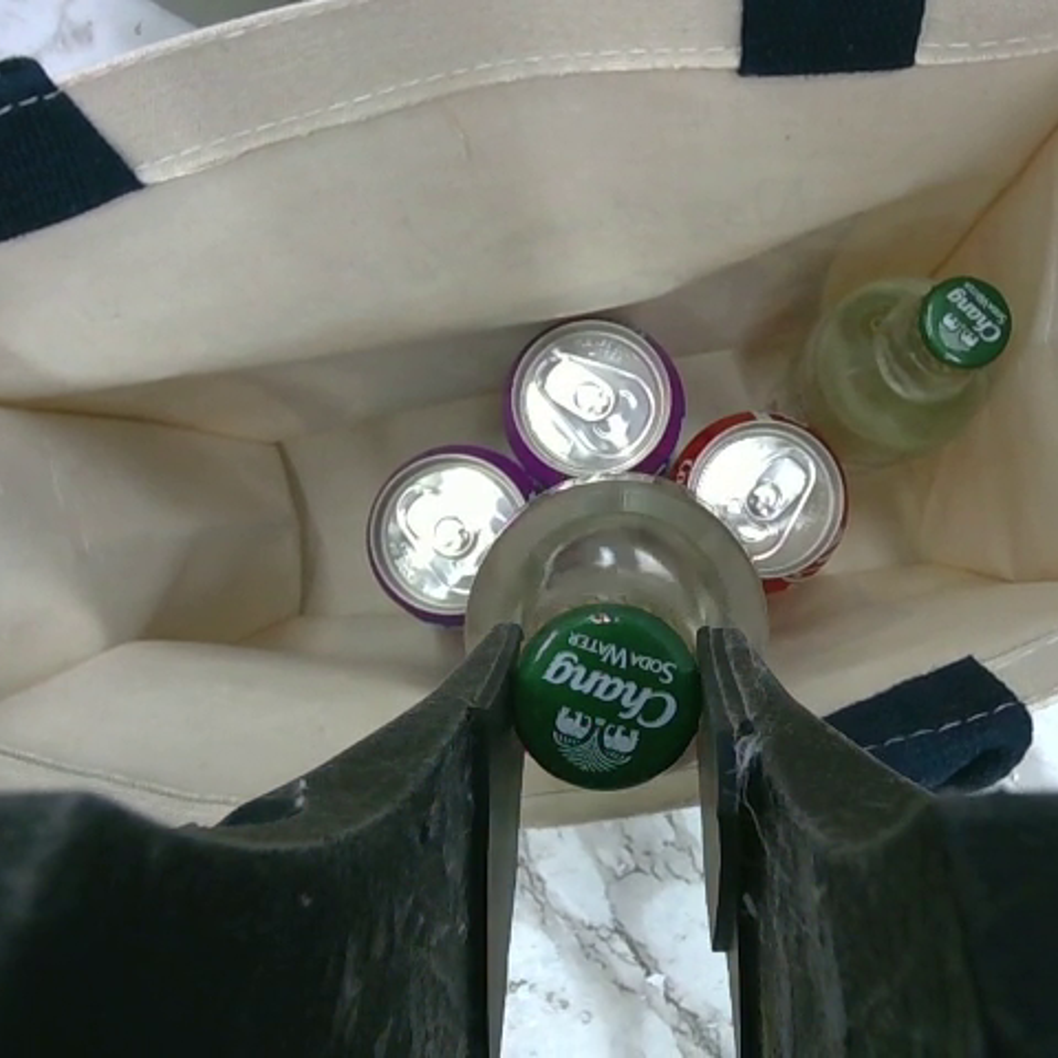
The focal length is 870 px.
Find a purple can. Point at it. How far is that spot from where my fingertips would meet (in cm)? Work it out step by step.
Where the fingertips would meet: at (616, 639), depth ≈ 14.9 cm
Purple can: at (596, 402), depth ≈ 29.5 cm
Forward = object depth - fingertip depth = 29.5 - 14.9 = 14.6 cm
Right of the fingertips ≈ -1.4 cm
Down from the fingertips ≈ -6.2 cm
Total distance = √(forward² + right² + down²) = √(14.6² + (-1.4)² + (-6.2)²) = 15.9 cm
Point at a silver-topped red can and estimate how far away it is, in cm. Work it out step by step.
Location: (757, 468)
Edges: (718, 420), (828, 558)
Size in pixels = √((828 - 718)² + (558 - 420)²) = 176 px
True size ≈ 6.0 cm
Depth = focal length × true size / size in pixels = 870 × 6.0 / 176 = 29.7 cm
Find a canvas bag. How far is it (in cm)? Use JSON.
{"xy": [296, 258], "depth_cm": 22.3}
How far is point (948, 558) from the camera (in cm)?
36.4
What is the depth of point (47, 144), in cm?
17.5
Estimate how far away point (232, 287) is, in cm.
22.5
